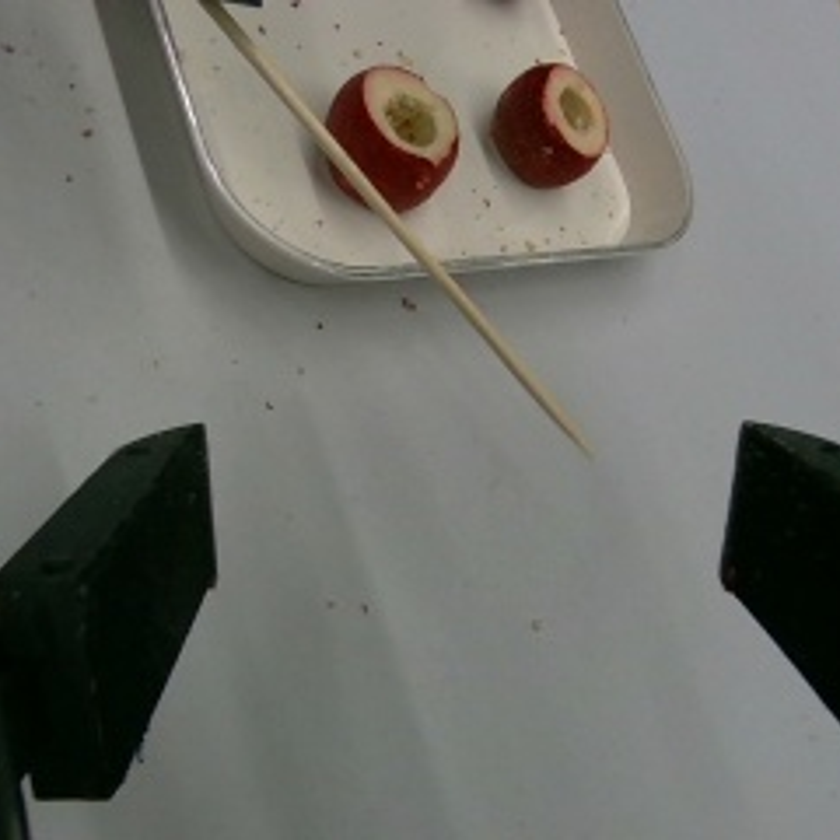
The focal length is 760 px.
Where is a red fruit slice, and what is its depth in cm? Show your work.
Pixel: (390, 120)
Edges: (354, 76), (441, 181)
Span in the image = √((441 − 354)² + (181 − 76)²) = 136 px
True span ≈ 2.9 cm
Depth = focal length × true span / span in the image = 760 × 2.9 / 136 = 16.2 cm
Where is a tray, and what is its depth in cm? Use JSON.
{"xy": [491, 222], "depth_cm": 20.0}
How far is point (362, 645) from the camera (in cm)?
15.0
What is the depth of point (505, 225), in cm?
20.2
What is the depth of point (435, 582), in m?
0.162
